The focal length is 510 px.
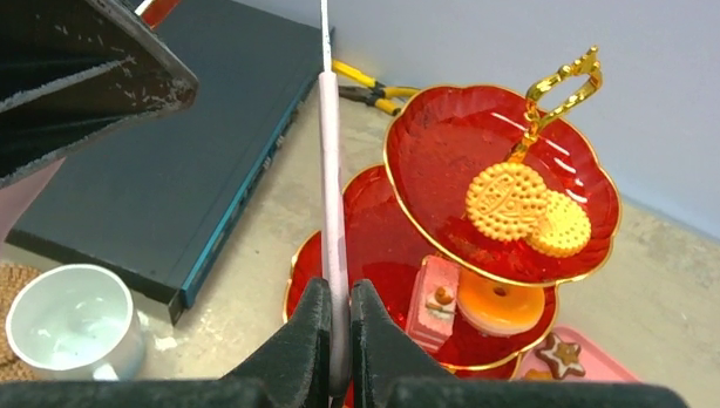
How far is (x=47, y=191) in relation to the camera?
48.3 centimetres

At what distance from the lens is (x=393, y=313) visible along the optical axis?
0.39 meters

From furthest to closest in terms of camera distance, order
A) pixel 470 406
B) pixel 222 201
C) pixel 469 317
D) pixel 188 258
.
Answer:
1. pixel 222 201
2. pixel 188 258
3. pixel 469 317
4. pixel 470 406

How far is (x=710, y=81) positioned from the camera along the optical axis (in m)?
0.59

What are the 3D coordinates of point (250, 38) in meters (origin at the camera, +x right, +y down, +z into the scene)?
(-0.146, -0.219, 0.686)

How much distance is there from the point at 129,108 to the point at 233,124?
1.454 feet

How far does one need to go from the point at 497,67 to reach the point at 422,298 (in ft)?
1.38

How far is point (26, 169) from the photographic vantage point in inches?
5.03

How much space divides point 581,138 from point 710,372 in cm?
38.5

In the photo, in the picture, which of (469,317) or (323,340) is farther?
(469,317)

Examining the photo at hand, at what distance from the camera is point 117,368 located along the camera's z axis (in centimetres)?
38.3

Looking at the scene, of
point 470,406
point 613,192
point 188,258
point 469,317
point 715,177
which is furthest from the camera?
point 715,177

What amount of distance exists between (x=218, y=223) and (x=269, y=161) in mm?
116

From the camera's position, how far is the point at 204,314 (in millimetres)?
484

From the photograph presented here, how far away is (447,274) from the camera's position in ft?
1.27

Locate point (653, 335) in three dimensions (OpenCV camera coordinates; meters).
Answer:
(0.333, 0.150, 0.573)

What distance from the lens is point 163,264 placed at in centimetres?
46.1

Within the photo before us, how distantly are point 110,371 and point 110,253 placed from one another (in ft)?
0.43

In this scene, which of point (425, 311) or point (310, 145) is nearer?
point (425, 311)

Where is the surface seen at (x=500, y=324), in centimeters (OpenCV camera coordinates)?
(10.5, 9.0, 38.0)

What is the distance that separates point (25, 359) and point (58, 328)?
54 mm

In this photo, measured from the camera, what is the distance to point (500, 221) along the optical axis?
1.023ft

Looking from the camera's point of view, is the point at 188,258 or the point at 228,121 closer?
the point at 188,258
